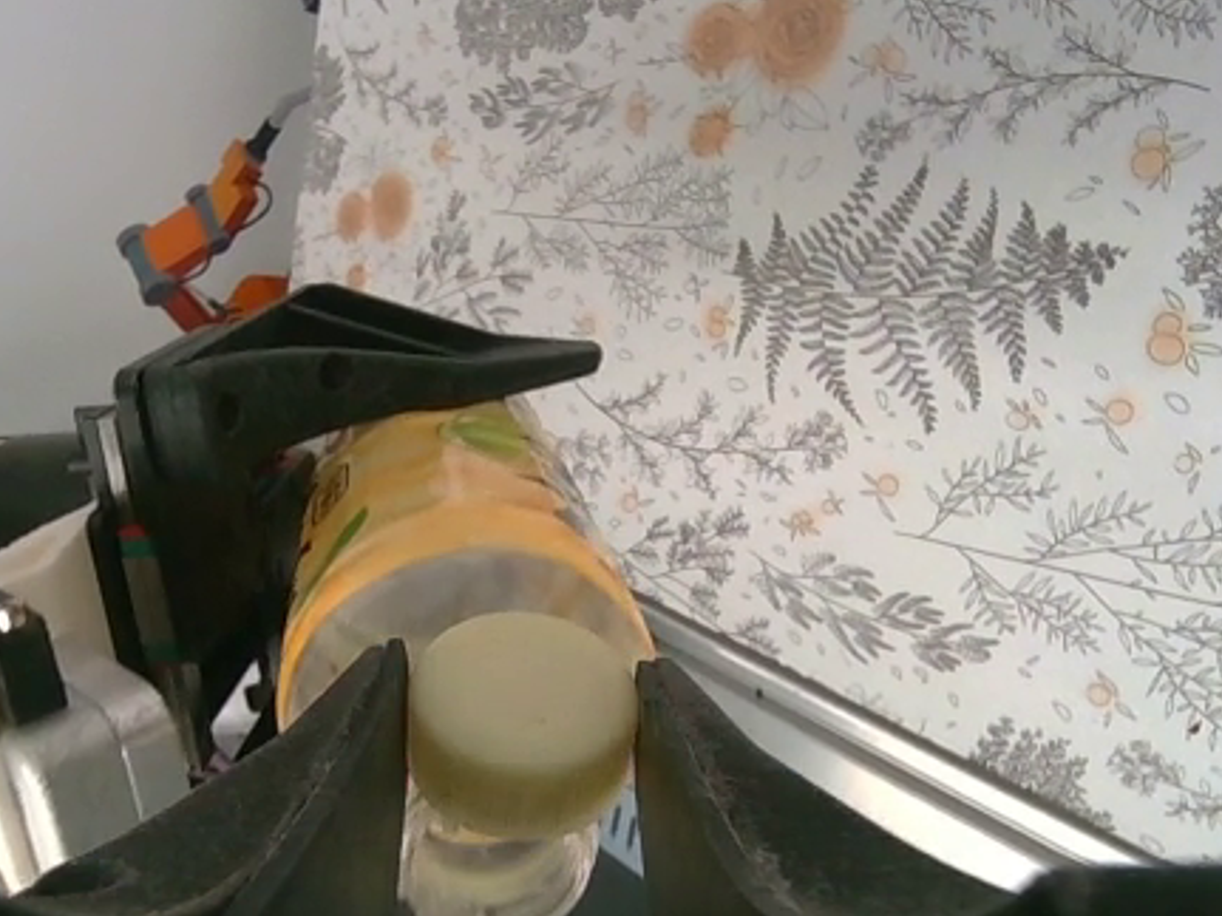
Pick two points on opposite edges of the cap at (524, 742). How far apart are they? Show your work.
Physical size ≈ 2.9 cm
Edges: (524, 611), (524, 838)
Apparent size = 838 - 611 = 227 px
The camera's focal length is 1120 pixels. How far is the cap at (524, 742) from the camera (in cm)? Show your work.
Depth = focal length × physical size / apparent size = 1120 × 2.9 / 227 = 14.3 cm
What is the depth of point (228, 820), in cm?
8.7
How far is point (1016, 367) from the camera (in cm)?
39.4
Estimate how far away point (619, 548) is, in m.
0.54
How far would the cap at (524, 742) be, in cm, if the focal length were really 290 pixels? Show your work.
Depth = focal length × physical size / apparent size = 290 × 2.9 / 227 = 3.7 cm
